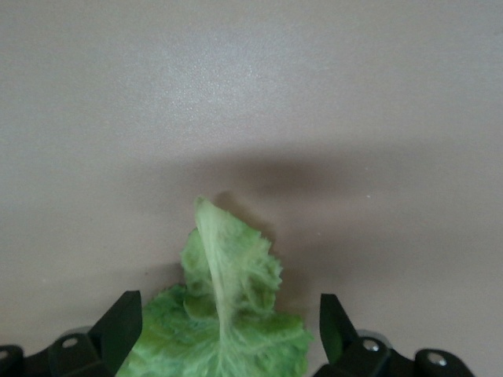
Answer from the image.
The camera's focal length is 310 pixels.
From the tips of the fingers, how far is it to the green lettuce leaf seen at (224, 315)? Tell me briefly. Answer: Approximately 1.9 centimeters.
